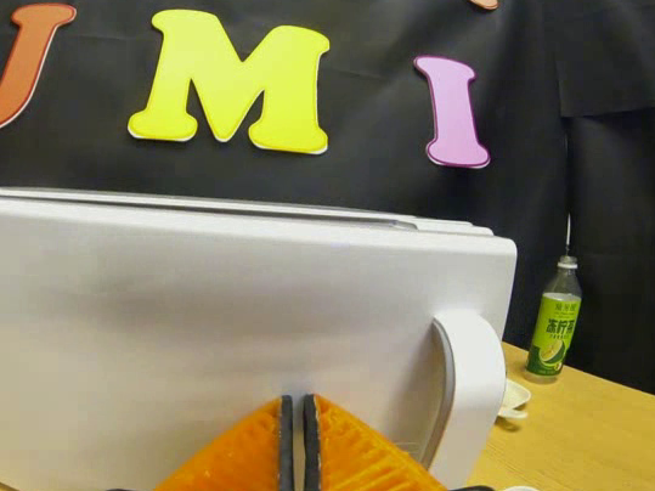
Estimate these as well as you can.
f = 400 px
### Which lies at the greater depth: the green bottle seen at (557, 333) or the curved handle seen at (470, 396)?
the green bottle

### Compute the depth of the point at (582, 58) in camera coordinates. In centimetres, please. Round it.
82 cm

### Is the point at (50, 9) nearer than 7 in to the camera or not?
no

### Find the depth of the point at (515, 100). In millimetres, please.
848 mm

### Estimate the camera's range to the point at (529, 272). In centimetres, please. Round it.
88 cm

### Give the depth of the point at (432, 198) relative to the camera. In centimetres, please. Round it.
76 cm

